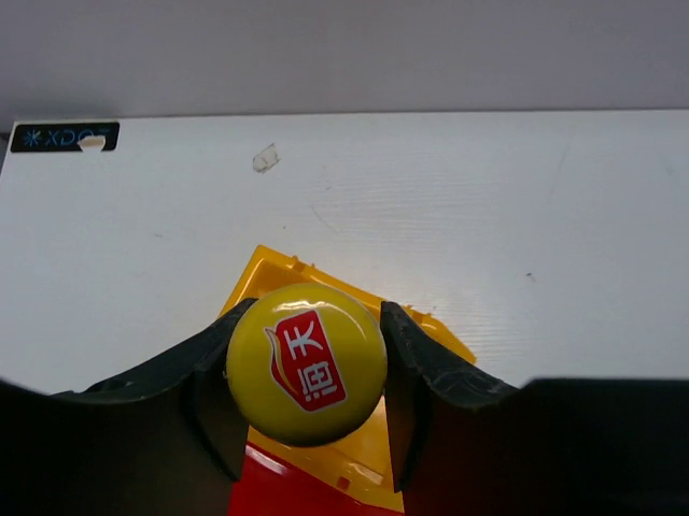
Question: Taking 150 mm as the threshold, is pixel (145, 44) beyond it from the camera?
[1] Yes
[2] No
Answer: [1] Yes

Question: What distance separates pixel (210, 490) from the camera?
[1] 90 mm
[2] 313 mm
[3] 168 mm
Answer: [1] 90 mm

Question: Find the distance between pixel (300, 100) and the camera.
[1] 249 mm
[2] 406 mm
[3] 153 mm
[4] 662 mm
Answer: [2] 406 mm

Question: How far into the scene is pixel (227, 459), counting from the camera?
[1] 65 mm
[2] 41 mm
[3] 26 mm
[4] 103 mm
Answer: [4] 103 mm

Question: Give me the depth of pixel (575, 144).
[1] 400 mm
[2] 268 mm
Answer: [1] 400 mm

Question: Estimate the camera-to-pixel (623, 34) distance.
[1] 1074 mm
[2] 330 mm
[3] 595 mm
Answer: [2] 330 mm

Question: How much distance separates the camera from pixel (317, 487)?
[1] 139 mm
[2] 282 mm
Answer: [2] 282 mm

